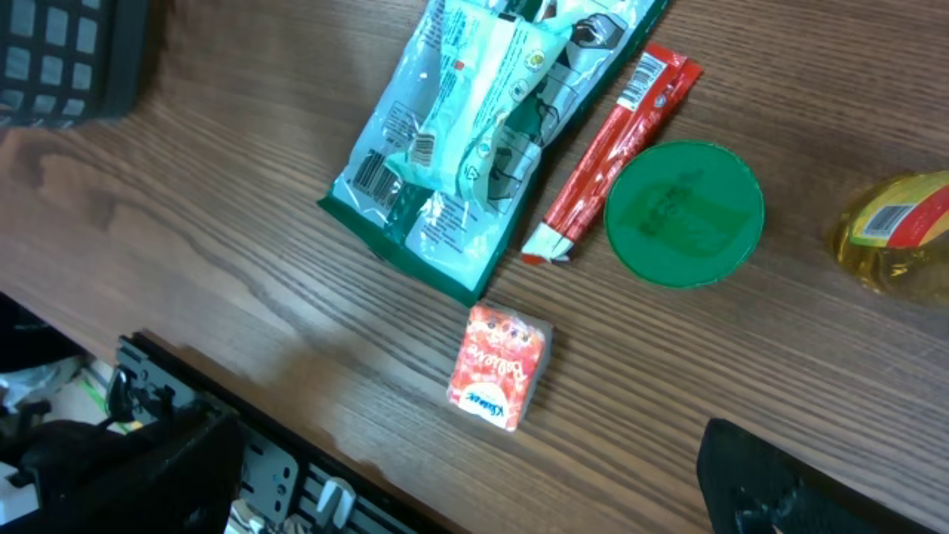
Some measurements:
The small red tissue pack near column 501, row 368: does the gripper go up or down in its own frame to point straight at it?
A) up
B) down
B)
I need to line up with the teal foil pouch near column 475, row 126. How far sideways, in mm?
Right by 2mm
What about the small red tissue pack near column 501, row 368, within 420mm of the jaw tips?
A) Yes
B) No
A)
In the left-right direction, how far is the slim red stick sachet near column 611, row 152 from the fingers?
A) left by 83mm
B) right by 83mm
B)
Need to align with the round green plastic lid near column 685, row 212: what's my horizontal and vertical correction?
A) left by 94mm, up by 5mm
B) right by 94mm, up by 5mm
B)
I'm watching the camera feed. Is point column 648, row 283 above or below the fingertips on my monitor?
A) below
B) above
B)
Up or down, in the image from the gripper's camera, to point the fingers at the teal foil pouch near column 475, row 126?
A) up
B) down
A)
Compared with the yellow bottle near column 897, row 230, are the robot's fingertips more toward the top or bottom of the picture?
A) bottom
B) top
A)
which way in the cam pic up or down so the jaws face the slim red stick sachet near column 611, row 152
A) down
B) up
B)
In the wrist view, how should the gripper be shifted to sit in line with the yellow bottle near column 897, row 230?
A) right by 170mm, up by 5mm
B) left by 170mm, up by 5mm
A)
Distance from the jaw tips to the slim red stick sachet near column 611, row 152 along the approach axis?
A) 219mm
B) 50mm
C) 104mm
A)
